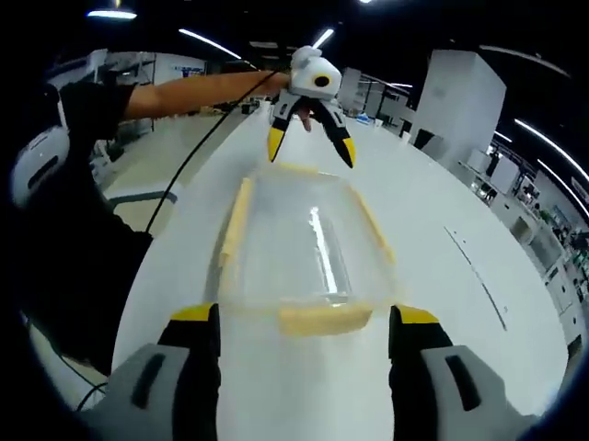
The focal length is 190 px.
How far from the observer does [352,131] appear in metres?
1.024

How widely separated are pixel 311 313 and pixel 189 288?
15.1cm

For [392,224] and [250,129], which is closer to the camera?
[392,224]

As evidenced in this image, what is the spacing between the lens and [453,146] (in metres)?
2.015

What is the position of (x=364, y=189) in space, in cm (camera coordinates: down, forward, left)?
(-8.1, 44.0, -14.1)

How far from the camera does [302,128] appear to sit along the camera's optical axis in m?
0.848

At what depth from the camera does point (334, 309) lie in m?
0.116

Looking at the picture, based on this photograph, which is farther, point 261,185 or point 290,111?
point 261,185

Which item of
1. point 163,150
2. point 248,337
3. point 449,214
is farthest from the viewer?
point 163,150

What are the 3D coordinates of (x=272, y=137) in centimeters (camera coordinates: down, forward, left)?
(-11.9, 24.5, 4.4)

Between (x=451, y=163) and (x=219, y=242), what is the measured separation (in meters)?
3.087

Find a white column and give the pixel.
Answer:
(455, 102)

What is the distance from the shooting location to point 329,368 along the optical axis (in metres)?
0.145

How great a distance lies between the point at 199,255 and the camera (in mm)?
218

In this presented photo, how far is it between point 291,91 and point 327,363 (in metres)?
0.343

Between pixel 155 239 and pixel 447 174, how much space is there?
1271 millimetres

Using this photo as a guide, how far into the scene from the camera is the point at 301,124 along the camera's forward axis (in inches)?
36.22

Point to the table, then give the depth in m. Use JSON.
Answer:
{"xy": [459, 302], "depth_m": 0.219}

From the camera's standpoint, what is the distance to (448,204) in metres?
0.509
